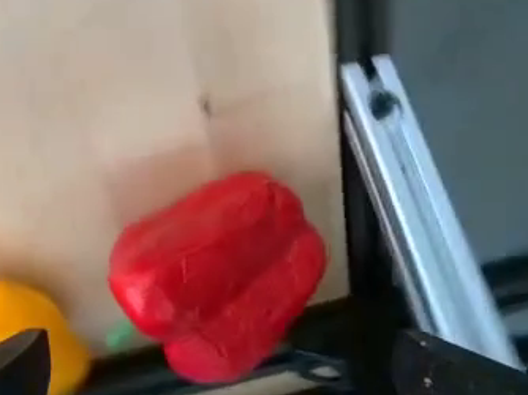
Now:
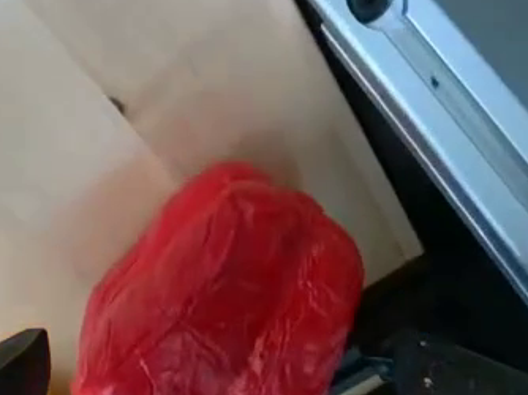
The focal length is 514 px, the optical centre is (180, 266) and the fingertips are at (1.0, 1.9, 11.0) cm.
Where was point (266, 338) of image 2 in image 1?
[258, 284]
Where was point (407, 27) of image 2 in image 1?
[398, 130]
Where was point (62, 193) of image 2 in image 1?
[134, 148]
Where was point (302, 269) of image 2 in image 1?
[293, 249]
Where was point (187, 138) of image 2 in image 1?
[235, 148]
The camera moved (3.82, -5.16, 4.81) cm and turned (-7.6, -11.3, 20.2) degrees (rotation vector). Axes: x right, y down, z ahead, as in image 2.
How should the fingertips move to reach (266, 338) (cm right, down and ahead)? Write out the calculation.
Match in image 1: (258, 284)
Lens distortion: small
With the camera's turn undone = (258, 284) rotated by (7.6, 11.3, -20.2) degrees = (355, 168)
Disparity in y = 168 - 338 = -170 px
Pixels from centre = 168 - 266 = -98 px
Depth = (focal length * move down - pixels from centre * move ahead) / disparity = (514 * (-5.16) - (-98) * 4.81) / (-170) = (-2652.24 - (-471.38)) / (-170) = -2180.86 / (-170) = 12.8 cm
Right of the camera = (x - centre x) * depth / focal length = (266 - 180) * 12.8 / 514 = 2.1 cm
Down from the camera = (y - centre y) * depth / focal length = (338 - 266) * 12.8 / 514 = 1.8 cm
Offset = (right, down, depth) - fingertips = (2.1, 1.8, 12.8) - (1.0, 1.9, 11.0) = (1.1, -0.1, 1.8) cm
Between the fingers? no
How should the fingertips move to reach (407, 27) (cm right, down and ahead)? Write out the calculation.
Match in image 1: (398, 130)
Lens distortion: small
With the camera's turn undone = (398, 130) rotated by (7.6, 11.3, -20.2) degrees = (459, -63)
Disparity in y = -63 - 27 = -90 px
Pixels from centre = -63 - 266 = -329 px
Depth = (focal length * move down - pixels from centre * move ahead) / disparity = (514 * (-5.16) - (-329) * 4.81) / (-90) = (-2652.24 - (-1582.49)) / (-90) = -1069.75 / (-90) = 11.9 cm
Right of the camera = (x - centre x) * depth / focal length = (407 - 180) * 11.9 / 514 = 5.3 cm
Down from the camera = (y - centre y) * depth / focal length = (27 - 266) * 11.9 / 514 = -5.5 cm
Offset = (right, down, depth) - fingertips = (5.3, -5.5, 11.9) - (1.0, 1.9, 11.0) = (4.3, -7.4, 0.9) cm
Between the fingers? no
